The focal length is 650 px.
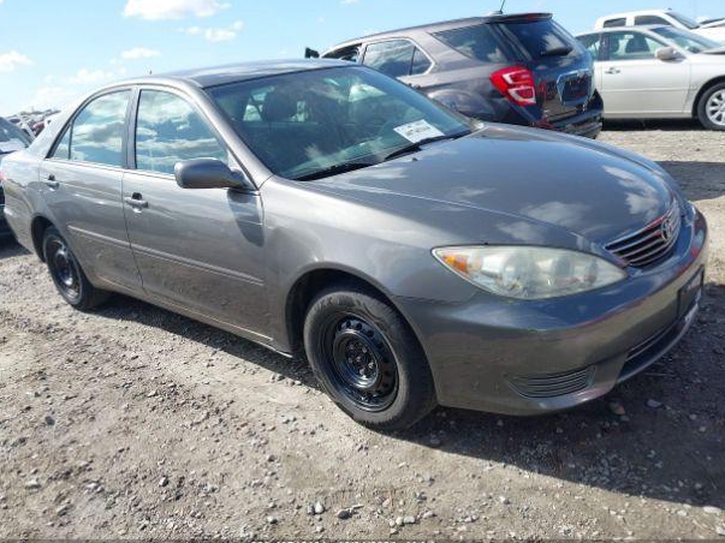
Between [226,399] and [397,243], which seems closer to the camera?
[397,243]

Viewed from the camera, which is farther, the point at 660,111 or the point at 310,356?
the point at 660,111

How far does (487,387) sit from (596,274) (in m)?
0.59

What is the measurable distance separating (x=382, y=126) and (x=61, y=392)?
2.39 m

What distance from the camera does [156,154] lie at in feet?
12.2

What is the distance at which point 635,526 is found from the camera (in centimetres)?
229

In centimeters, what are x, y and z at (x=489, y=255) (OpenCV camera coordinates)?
(48, -6, 246)

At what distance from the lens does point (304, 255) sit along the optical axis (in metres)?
2.87

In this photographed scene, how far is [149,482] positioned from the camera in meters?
2.88

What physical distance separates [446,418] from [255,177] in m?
1.45

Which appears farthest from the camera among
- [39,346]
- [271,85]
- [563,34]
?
[563,34]

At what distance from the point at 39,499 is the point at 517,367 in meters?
2.15

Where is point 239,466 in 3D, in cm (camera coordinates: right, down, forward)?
(-54, 87, 290)

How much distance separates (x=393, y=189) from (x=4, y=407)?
259 centimetres

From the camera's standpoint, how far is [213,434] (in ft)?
10.4

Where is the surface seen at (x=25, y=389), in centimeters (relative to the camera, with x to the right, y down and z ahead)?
(-200, 70, 386)

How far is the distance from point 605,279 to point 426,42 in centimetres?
453

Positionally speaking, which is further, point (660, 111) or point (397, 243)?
point (660, 111)

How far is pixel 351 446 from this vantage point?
295 cm

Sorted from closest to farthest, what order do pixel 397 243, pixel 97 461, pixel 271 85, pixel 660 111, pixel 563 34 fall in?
pixel 397 243 → pixel 97 461 → pixel 271 85 → pixel 563 34 → pixel 660 111

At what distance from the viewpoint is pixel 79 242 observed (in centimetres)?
441

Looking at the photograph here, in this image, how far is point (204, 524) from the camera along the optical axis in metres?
2.58

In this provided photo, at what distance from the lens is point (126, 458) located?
121 inches
